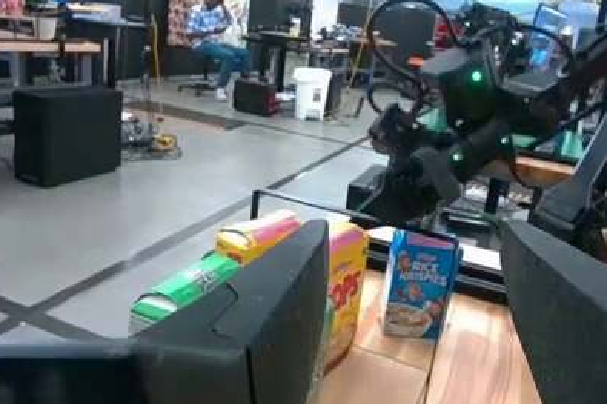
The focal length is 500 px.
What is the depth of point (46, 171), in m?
3.018
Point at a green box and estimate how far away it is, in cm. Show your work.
Position in the image: (197, 278)
Opposite edges: (130, 319), (232, 260)
Span in the image = sqrt((232 - 130)^2 + (319 - 260)^2) = 118 px
Physical span: about 7.9 cm
Distance from the camera = focal length * physical span / span in the image = 500 * 7.9 / 118 = 33.5 cm
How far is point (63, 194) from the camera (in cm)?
301.2
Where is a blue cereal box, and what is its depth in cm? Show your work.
Position in the image: (426, 255)
Opposite edges: (386, 281), (452, 290)
Span in the image = sqrt((452 - 386)^2 + (290 - 281)^2) = 67 px
Physical span: about 7.6 cm
Distance from the camera = focal length * physical span / span in the image = 500 * 7.6 / 67 = 56.7 cm
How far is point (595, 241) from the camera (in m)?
0.646
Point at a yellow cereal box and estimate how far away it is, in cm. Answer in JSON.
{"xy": [348, 237], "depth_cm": 43.2}
